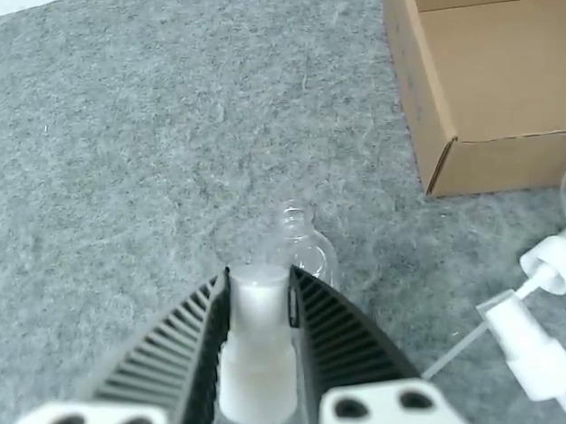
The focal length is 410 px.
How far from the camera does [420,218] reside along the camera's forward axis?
24.5cm

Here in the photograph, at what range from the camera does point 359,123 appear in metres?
0.29

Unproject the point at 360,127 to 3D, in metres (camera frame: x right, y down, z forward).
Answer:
(0.055, -0.060, 0.290)

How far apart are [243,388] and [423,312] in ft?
0.41

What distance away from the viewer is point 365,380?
0.270 feet

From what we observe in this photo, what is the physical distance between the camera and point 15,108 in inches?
14.34

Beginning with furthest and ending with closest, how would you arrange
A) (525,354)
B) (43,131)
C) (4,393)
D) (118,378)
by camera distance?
(43,131) > (4,393) > (525,354) > (118,378)

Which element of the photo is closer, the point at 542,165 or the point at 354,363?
the point at 354,363

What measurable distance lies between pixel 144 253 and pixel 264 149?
110mm

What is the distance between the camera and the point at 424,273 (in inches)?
9.07

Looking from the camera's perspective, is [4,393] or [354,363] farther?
[4,393]

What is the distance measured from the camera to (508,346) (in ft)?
0.57

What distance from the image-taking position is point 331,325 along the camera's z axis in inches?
4.03

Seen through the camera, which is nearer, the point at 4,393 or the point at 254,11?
the point at 4,393

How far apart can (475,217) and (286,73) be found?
185 mm

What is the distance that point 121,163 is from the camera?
0.31 metres

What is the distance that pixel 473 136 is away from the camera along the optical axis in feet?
0.89

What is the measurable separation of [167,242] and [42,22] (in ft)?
1.00

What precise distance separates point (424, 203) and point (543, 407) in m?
0.12

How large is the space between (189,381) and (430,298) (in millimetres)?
174

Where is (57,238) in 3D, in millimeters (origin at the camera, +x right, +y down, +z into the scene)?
(-160, 19, 288)

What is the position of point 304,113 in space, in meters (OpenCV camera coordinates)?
(0.016, -0.074, 0.307)

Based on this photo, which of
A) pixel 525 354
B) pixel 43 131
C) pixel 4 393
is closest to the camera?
pixel 525 354
